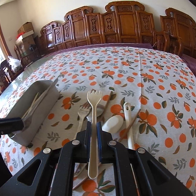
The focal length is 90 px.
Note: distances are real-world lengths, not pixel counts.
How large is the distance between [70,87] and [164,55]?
53.3 centimetres

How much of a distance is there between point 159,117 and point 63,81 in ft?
1.092

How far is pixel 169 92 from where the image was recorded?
0.683 ft

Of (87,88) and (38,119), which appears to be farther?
(87,88)

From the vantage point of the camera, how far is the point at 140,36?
2.896ft

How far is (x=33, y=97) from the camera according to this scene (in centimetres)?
28.5

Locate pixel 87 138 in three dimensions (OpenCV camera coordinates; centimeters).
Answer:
(-1.0, 4.0, 8.4)

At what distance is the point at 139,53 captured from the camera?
0.427 metres

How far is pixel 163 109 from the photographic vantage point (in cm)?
17.9

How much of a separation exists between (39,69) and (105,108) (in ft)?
1.976

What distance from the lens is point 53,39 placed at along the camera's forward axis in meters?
1.349

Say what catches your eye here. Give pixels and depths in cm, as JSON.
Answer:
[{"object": "tray", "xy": [37, 111], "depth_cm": 19.5}, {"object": "loose utensils", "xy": [83, 114], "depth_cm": 19.3}]

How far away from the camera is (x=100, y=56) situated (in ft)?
1.483

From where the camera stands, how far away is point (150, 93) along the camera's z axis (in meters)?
0.221

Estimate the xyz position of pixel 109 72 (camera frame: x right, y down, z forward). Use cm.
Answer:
(4.3, -9.1, 32.2)

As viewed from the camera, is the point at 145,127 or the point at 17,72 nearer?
the point at 145,127

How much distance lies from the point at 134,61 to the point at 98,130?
0.364 metres

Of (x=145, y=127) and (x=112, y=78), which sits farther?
(x=112, y=78)
